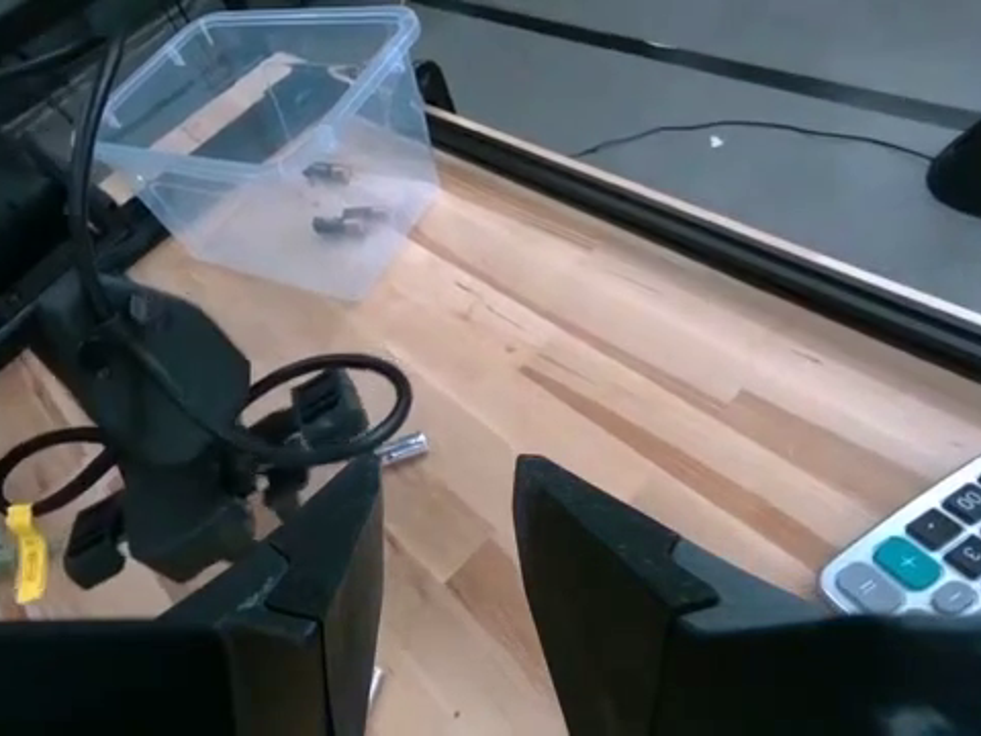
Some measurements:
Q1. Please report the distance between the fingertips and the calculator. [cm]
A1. About 30.9 centimeters from the calculator.

